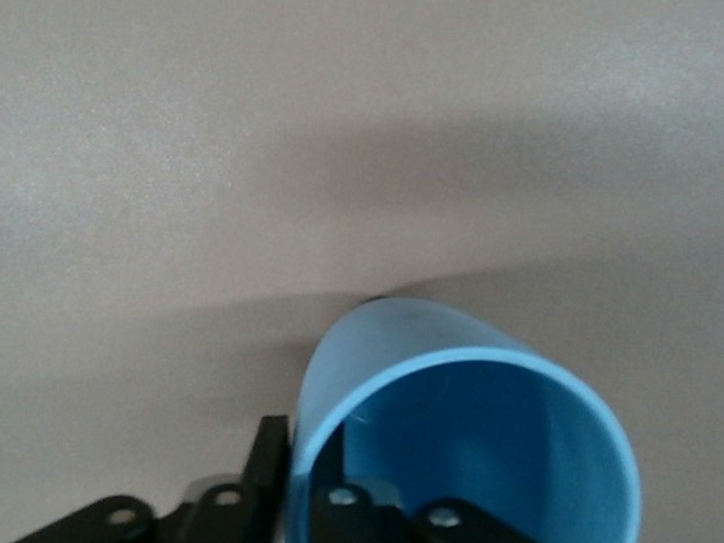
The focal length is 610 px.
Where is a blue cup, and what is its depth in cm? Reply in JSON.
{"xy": [450, 409], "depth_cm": 21.9}
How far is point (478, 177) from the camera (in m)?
0.215
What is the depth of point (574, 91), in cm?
21.3
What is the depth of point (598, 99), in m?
0.213
